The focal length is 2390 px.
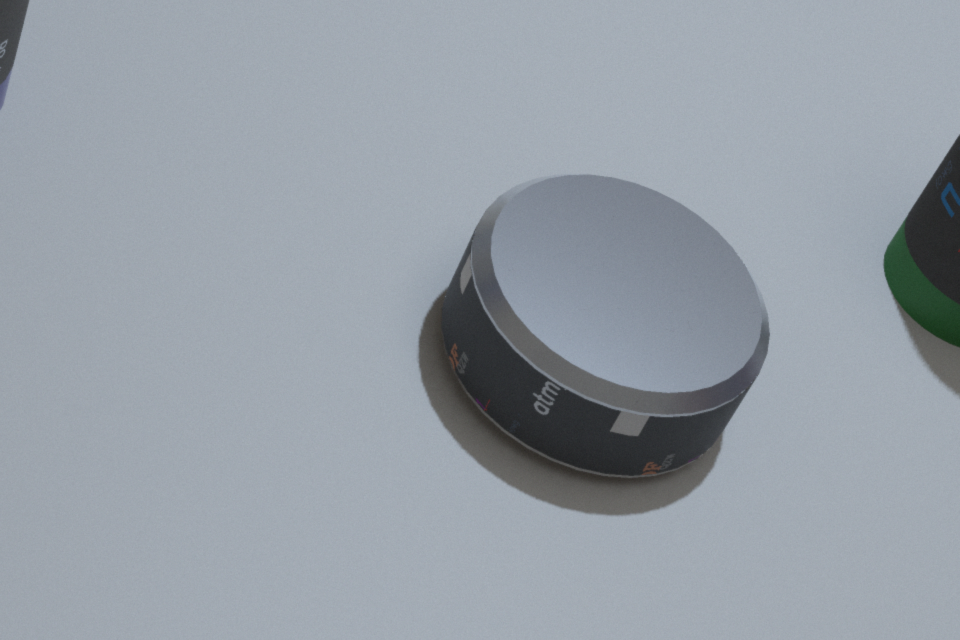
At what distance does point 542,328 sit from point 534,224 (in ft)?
0.122

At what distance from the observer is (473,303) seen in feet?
2.043

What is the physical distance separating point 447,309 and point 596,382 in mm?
55

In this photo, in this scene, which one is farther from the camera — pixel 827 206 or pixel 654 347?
pixel 827 206

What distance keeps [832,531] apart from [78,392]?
0.677 feet

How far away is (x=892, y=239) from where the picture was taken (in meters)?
0.731

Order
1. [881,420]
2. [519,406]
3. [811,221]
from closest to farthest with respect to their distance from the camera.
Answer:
[519,406] < [881,420] < [811,221]

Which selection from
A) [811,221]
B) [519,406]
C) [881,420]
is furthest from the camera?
[811,221]

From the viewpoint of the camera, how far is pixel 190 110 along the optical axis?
0.676m

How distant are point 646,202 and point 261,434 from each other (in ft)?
0.425

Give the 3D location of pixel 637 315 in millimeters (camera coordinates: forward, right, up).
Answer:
(627, 41, 1)

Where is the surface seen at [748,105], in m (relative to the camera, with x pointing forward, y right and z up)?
(0.759, 0.085, 0.068)

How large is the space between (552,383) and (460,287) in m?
0.042

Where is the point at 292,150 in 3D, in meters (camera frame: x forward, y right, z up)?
(0.678, -0.053, 0.048)

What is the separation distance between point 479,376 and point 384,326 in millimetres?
34

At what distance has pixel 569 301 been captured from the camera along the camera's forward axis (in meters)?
0.622

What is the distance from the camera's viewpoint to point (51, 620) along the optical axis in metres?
0.549

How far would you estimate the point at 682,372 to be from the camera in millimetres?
618

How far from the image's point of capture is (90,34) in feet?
2.241

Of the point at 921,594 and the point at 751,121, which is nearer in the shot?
the point at 921,594

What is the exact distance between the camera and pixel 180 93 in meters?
0.679

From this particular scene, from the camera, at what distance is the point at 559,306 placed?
0.620m
